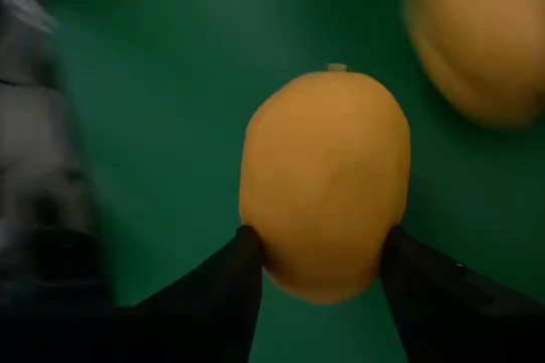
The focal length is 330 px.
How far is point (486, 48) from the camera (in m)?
0.112
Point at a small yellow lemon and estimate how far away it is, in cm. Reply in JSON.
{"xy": [325, 182], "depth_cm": 9.0}
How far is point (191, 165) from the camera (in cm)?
22.2
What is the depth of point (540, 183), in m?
0.133
